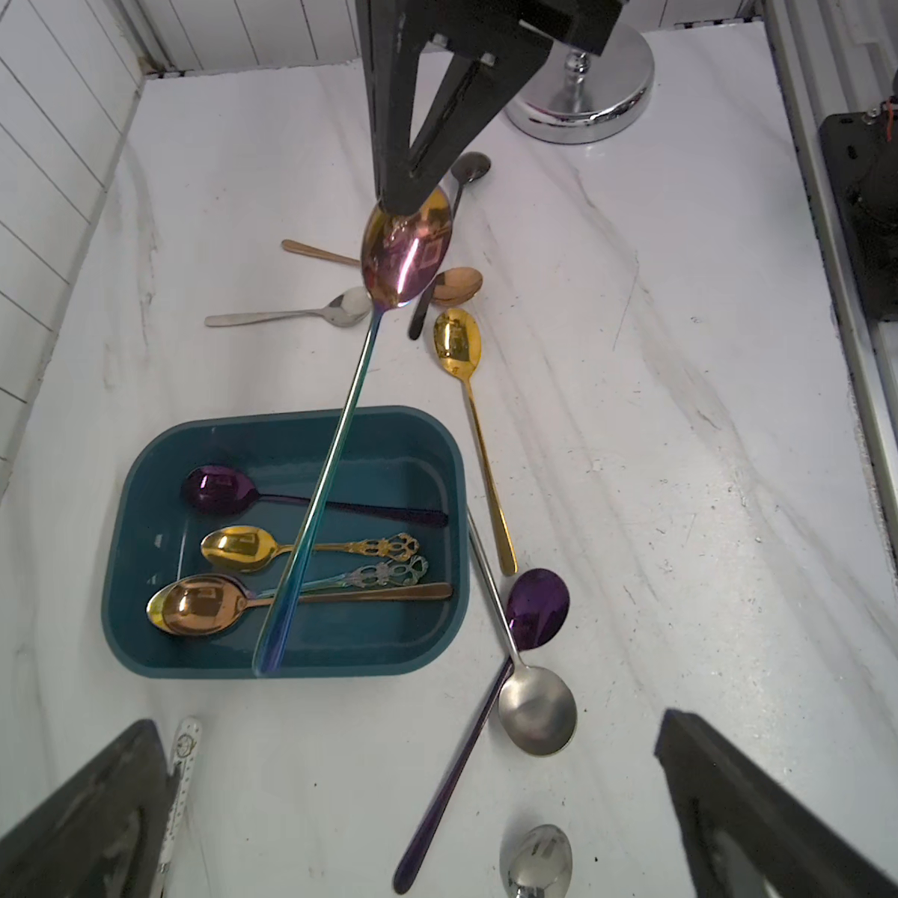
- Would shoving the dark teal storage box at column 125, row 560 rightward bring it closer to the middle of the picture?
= yes
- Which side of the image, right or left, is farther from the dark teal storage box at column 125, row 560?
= right
